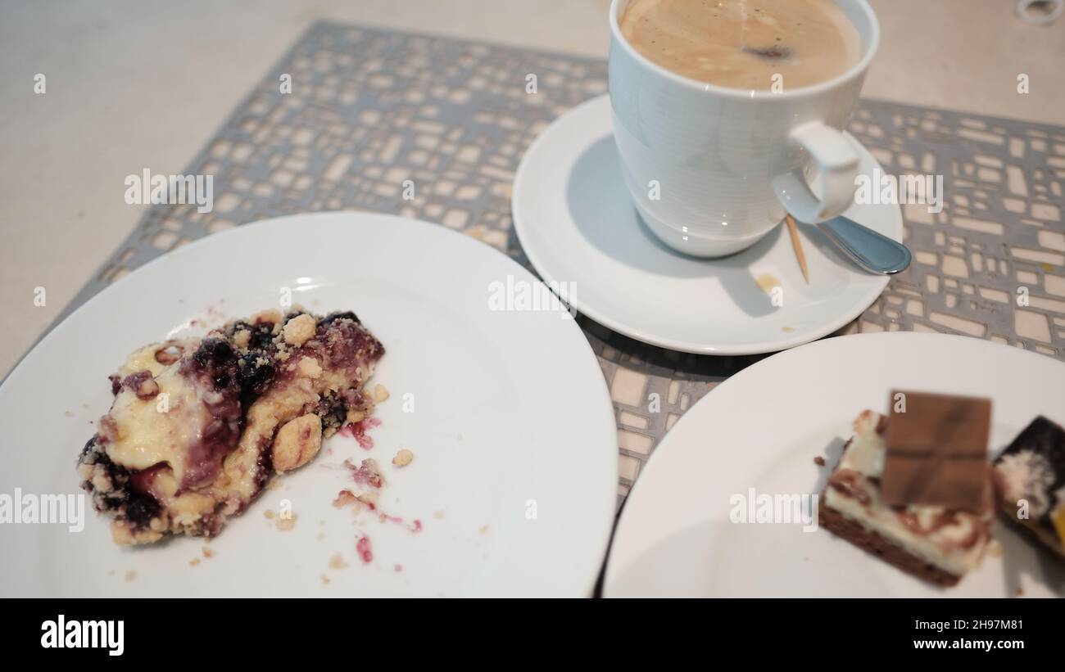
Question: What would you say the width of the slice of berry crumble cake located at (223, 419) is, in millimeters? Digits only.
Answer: 54

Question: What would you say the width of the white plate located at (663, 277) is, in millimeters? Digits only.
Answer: 135

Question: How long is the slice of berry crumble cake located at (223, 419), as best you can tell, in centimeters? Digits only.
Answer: 10.1

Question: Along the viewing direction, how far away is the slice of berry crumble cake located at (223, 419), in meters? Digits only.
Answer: 0.247

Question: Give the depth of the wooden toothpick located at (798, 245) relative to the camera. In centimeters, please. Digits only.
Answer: 30.4

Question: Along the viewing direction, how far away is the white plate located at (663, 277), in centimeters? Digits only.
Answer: 30.1

